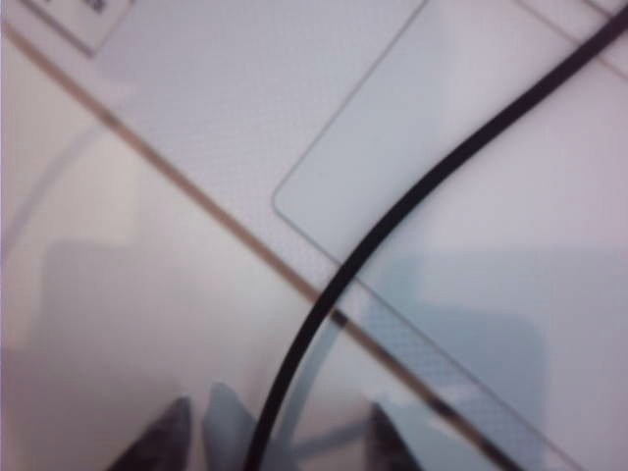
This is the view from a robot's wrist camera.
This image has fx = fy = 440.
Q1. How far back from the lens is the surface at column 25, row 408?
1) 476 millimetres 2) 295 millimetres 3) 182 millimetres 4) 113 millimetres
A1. 4

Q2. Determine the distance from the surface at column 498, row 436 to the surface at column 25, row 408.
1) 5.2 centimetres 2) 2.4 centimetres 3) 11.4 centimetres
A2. 3

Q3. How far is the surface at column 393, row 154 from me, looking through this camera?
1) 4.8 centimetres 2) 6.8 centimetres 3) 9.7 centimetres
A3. 3

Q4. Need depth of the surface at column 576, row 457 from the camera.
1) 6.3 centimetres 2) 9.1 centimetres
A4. 2

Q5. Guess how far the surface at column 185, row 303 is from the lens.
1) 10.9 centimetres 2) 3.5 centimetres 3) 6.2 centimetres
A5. 1

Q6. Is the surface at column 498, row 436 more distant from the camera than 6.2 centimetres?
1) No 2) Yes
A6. 2

